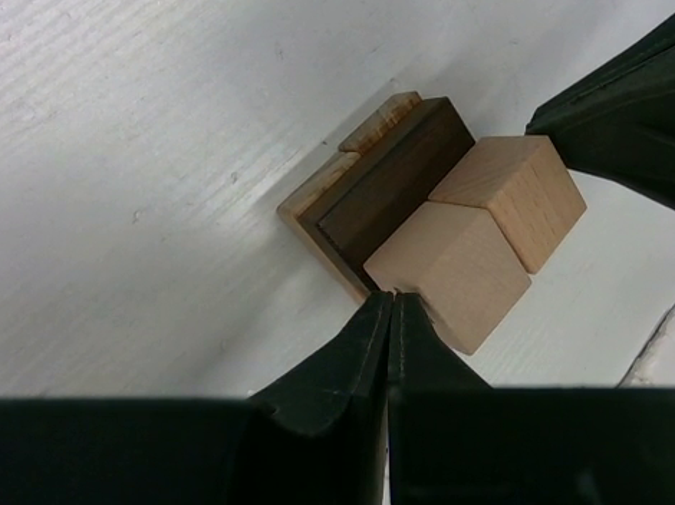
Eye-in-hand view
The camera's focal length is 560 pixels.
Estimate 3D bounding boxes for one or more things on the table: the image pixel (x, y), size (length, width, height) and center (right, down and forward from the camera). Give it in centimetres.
1. wooden board: [389, 114]; [3.1, 0.6, 1.8]; [1.3, -4.6, 19.9] cm

